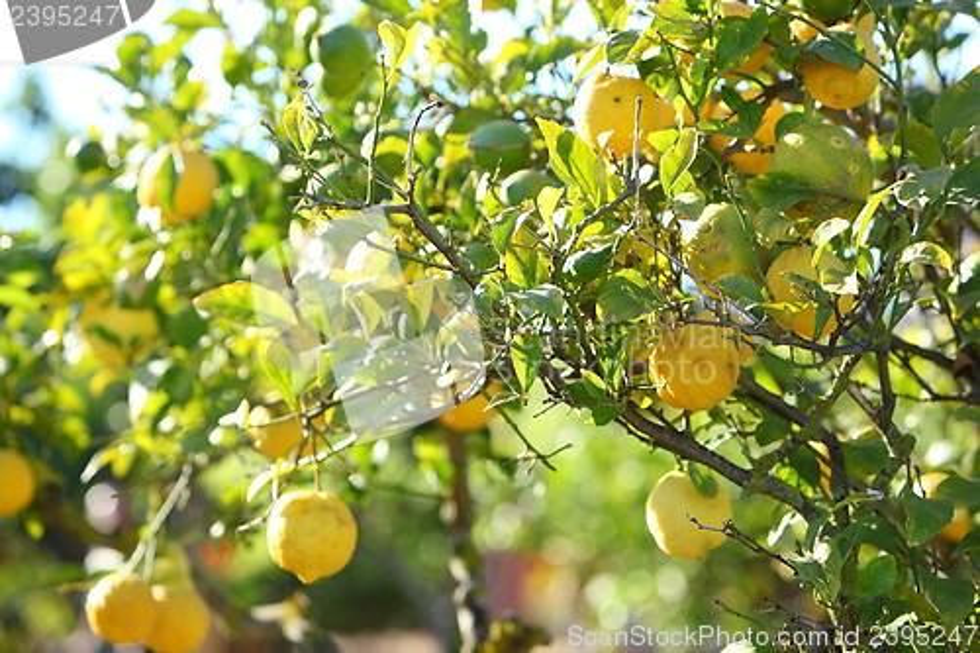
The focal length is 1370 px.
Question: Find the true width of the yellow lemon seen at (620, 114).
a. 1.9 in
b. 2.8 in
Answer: b. 2.8 in

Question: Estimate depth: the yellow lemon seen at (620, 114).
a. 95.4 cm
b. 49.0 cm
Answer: a. 95.4 cm

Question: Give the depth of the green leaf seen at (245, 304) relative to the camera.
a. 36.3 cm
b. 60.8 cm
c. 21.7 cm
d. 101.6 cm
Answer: d. 101.6 cm

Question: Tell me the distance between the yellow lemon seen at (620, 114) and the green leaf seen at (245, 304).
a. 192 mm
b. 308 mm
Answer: b. 308 mm

